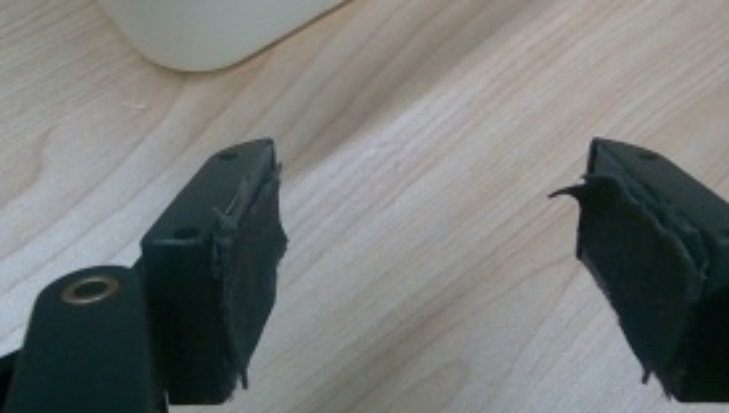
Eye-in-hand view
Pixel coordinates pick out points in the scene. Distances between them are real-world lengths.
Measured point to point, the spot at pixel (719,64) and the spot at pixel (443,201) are twelve centimetres apart.
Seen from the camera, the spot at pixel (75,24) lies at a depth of nineteen centimetres.
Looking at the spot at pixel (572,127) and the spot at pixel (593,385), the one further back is the spot at pixel (572,127).
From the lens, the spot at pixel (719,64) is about nineteen centimetres away.
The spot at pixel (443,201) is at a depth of seventeen centimetres.
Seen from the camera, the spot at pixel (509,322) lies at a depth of sixteen centimetres.
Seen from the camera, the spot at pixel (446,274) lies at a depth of sixteen centimetres.
